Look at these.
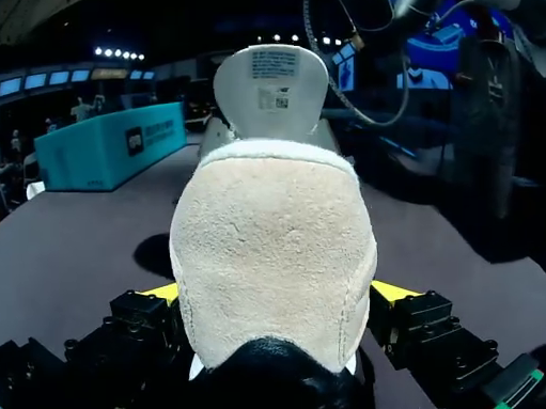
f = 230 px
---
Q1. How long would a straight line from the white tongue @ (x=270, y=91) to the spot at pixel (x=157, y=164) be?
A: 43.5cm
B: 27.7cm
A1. A

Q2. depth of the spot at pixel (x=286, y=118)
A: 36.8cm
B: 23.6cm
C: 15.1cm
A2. C

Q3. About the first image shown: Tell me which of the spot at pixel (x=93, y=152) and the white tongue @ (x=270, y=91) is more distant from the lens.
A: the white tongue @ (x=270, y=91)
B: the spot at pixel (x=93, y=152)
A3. B

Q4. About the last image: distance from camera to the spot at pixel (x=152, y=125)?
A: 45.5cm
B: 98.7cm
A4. A

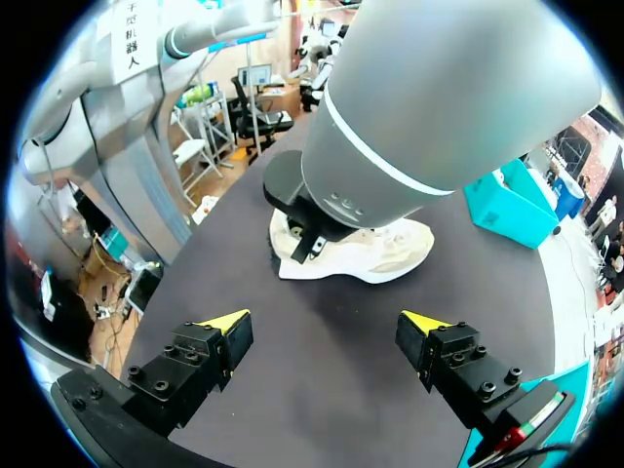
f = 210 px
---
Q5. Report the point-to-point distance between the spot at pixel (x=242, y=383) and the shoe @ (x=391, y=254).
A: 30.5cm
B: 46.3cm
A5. A

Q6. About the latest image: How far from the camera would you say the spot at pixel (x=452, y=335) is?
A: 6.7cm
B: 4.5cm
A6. A

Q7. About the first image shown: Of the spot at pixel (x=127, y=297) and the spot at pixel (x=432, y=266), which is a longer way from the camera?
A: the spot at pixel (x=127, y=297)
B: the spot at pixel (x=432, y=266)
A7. B

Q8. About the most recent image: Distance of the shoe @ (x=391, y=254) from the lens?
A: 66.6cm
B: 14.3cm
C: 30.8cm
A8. C

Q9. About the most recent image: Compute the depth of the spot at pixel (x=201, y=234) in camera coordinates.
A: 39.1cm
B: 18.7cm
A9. A

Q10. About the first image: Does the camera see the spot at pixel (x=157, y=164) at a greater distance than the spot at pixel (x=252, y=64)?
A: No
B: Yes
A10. B

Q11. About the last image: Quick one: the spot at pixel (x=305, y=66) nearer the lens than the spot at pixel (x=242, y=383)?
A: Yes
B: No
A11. B

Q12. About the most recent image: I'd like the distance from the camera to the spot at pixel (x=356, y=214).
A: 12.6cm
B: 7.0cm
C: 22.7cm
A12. A

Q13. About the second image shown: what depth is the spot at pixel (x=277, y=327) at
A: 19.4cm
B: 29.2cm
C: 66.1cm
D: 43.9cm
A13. B

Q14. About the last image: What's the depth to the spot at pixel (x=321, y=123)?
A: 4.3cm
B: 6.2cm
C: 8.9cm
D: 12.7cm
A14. C

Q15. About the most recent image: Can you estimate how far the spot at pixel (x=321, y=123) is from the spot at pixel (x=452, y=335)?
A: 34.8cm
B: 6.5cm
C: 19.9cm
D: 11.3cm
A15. D

